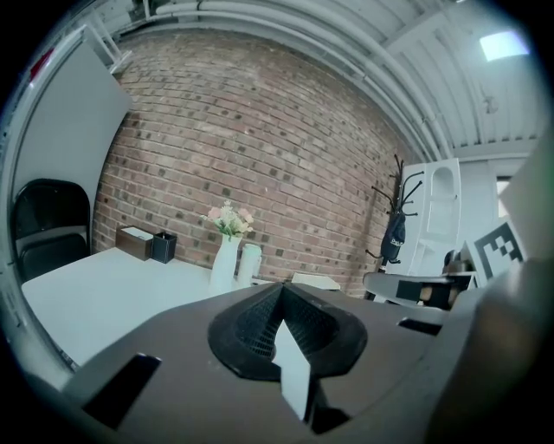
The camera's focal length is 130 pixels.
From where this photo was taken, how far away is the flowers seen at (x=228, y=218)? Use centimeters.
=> Approx. 41.6 cm
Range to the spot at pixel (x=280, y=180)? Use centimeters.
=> Approx. 68.2 cm
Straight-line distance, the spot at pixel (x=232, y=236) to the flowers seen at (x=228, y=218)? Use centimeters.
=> Approx. 8.0 cm
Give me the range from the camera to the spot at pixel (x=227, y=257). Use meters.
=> Approx. 0.478 m
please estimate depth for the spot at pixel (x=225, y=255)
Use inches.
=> Approx. 18.8 in
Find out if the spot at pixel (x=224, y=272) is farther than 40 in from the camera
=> No
